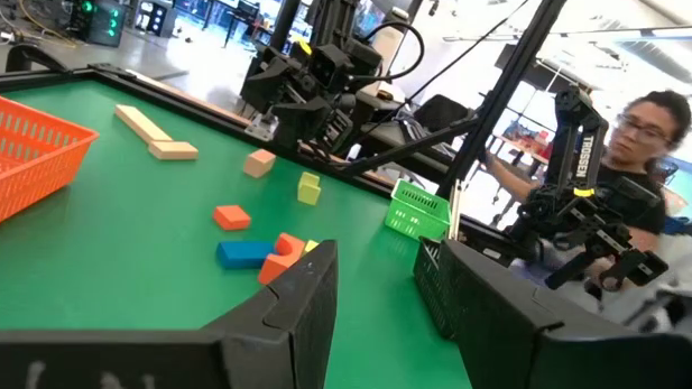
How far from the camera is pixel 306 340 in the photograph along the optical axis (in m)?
0.068

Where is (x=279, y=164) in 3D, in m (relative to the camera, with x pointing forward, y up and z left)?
(0.695, 0.057, 0.125)

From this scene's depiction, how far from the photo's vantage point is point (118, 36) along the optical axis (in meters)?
4.143

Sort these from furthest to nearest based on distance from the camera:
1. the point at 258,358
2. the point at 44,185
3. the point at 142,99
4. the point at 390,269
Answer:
the point at 142,99
the point at 390,269
the point at 44,185
the point at 258,358

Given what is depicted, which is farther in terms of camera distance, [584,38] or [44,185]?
[584,38]

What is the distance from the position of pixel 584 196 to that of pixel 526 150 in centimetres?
375.3

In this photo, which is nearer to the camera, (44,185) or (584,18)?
(44,185)

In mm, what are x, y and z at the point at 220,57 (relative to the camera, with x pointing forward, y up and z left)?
(4552, 1702, 1564)

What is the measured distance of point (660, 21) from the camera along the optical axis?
11.725 feet

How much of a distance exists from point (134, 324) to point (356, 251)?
0.978ft

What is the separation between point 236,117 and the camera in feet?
2.581

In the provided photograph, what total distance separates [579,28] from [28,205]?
490.5cm

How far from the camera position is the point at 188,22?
4.447 m

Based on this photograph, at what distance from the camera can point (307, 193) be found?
1.905 ft

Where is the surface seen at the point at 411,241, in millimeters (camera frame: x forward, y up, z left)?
(626, -82, -112)

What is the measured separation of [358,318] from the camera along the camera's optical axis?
14.89 inches

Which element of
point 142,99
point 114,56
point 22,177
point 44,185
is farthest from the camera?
point 114,56

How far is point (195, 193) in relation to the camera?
0.468m

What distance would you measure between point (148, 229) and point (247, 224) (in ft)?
0.353

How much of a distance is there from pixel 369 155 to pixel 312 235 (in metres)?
0.666

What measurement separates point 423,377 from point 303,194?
1.079 feet

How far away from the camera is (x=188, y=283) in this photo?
1.060 feet
